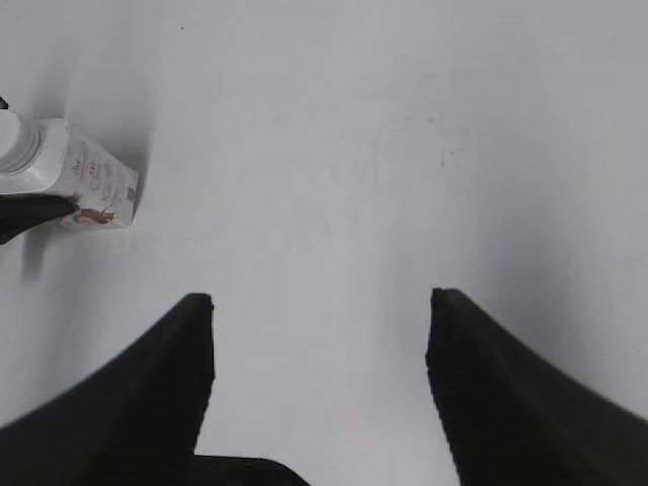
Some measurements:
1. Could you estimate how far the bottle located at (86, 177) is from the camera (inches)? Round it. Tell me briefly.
The bottle located at (86, 177) appears at a camera distance of 14 in.
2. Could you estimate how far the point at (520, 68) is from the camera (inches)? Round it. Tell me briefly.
The point at (520, 68) appears at a camera distance of 15 in.
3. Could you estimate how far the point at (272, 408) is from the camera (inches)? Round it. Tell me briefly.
The point at (272, 408) appears at a camera distance of 13 in.
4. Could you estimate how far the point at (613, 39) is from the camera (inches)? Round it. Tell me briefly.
The point at (613, 39) appears at a camera distance of 14 in.
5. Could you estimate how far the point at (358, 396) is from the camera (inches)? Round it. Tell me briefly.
The point at (358, 396) appears at a camera distance of 13 in.
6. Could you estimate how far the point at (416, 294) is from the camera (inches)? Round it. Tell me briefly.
The point at (416, 294) appears at a camera distance of 13 in.
